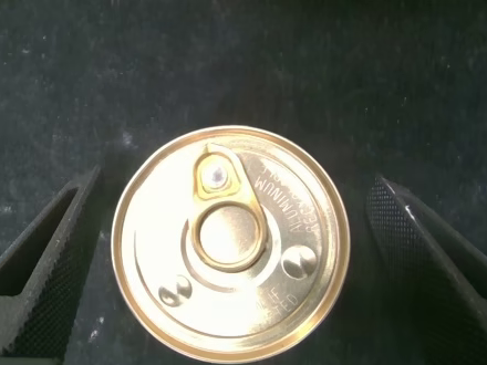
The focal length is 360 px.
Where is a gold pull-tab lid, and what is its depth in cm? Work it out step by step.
Location: (227, 219)
Opposite edges: (228, 148), (228, 271)
Apparent size = 271 - 148 = 123 px
Actual size ≈ 3.4 cm
Distance from the camera = focal length · actual size / apparent size = 360 · 3.4 / 123 = 10.0 cm
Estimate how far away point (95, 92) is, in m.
0.13
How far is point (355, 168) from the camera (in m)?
0.13
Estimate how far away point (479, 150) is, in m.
0.13
